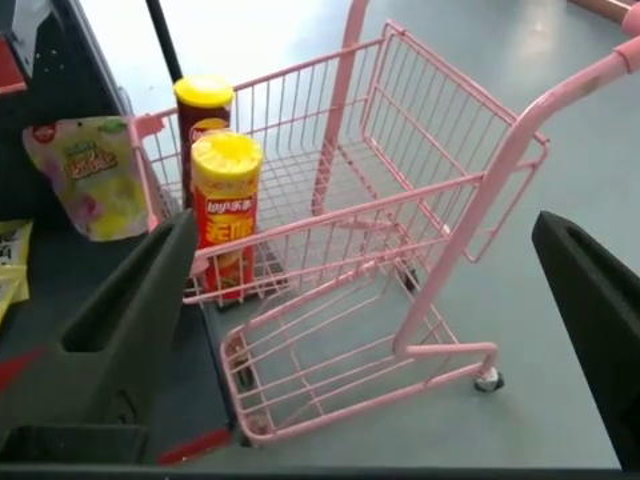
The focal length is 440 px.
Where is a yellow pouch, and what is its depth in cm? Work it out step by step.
Position in the image: (92, 174)
Edge pixels: (74, 119), (99, 242)
Apparent span = sqrt((99 - 74)^2 + (242 - 119)^2) = 126 px
Actual span: about 20.1 cm
Depth = focal length * actual span / apparent span = 440 * 20.1 / 126 = 70.2 cm
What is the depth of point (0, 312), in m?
0.642
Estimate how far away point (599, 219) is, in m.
1.522
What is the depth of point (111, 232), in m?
0.739
